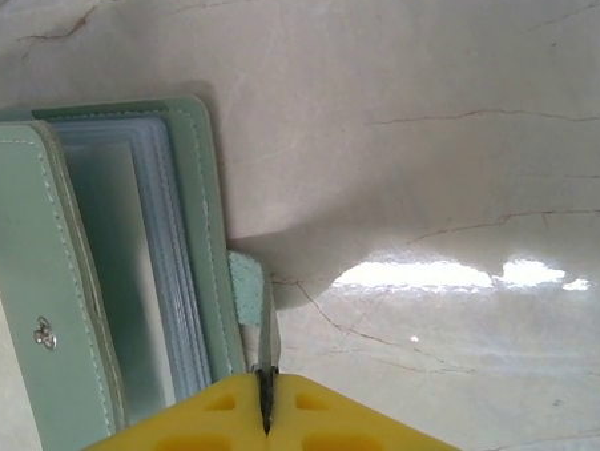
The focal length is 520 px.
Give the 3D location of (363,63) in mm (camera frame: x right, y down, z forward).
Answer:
(14, -35, 113)

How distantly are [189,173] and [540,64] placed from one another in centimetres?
8.0

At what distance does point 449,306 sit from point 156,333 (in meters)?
0.073

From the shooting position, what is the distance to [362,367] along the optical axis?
14.1 cm

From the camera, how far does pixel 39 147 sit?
10.1cm

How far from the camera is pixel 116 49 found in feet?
0.430

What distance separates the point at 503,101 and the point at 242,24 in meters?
0.059

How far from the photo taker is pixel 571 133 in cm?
10.6

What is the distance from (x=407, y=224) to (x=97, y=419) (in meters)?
0.086

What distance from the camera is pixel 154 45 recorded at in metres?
0.127

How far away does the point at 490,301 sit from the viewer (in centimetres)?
12.4

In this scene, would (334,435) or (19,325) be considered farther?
(19,325)

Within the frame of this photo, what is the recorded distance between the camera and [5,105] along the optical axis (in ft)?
0.491

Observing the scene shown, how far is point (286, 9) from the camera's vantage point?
4.49 inches

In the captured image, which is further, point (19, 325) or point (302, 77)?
point (19, 325)

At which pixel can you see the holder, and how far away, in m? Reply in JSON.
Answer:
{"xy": [80, 248], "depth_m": 0.107}

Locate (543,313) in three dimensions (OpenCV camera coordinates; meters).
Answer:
(0.054, 0.019, 0.121)
